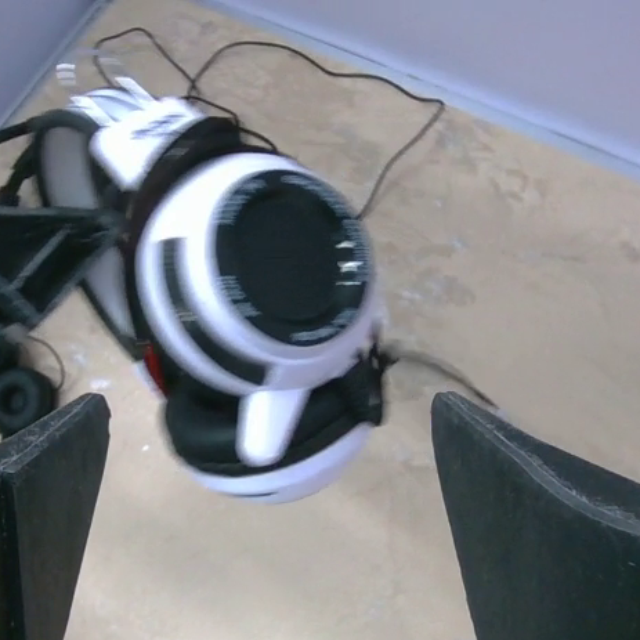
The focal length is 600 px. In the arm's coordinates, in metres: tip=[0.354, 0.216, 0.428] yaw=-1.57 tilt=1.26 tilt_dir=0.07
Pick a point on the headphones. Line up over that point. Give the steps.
Headphones: pixel (228, 289)
Going straight down, the gripper lands at: (320, 465)
Gap right in the picture ≈ -0.021 m
Gap up in the picture ≈ 0.049 m
Picture right, in the arm's axes = (cos(yaw), sin(yaw)) = (cos(-1.57), sin(-1.57)) = (0.001, -1.000)
Picture up, in the arm's axes = (-sin(yaw), cos(yaw)) = (1.000, 0.001)
Move = gap right × picture right + gap up × picture up = -0.021 × (0.001, -1.000) + 0.049 × (1.000, 0.001) = (0.049, 0.021) m
Goal = tip + move = (0.354, 0.216) + (0.049, 0.021) = (0.403, 0.237) m
Length of the move = √(0.049² + 0.021²) = 0.053 m
Lined up already (within 0.02 m)? 0.053 ≥ 0.02, so no
